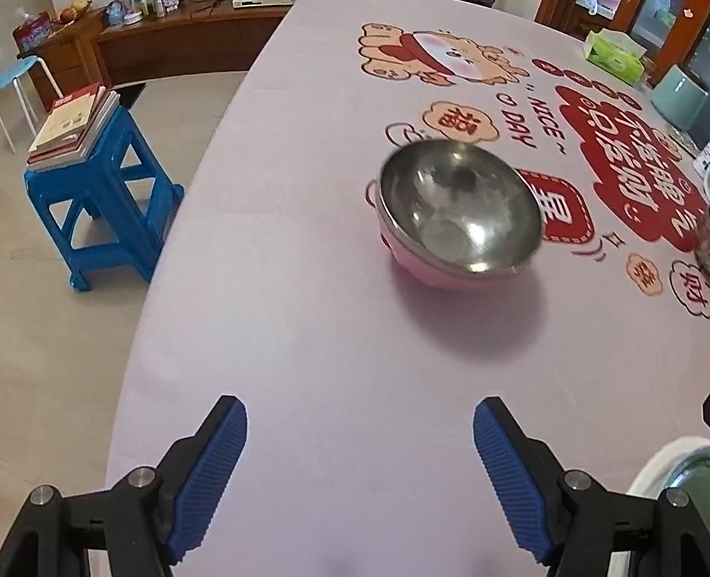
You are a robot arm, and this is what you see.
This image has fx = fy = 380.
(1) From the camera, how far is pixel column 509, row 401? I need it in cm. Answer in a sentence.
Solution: Relative to the camera, pixel column 509, row 401 sits at a depth of 24.2 centimeters.
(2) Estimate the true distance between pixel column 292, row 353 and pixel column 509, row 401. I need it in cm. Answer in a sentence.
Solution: From pixel column 292, row 353 to pixel column 509, row 401 it is 15.5 centimeters.
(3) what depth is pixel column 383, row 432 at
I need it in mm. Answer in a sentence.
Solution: The z-distance from the camera to pixel column 383, row 432 is 227 millimeters.
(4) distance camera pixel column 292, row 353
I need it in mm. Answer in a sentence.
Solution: From the lens, pixel column 292, row 353 is about 248 millimeters away.
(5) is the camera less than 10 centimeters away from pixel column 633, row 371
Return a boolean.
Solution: False
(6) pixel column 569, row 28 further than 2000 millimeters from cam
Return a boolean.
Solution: False
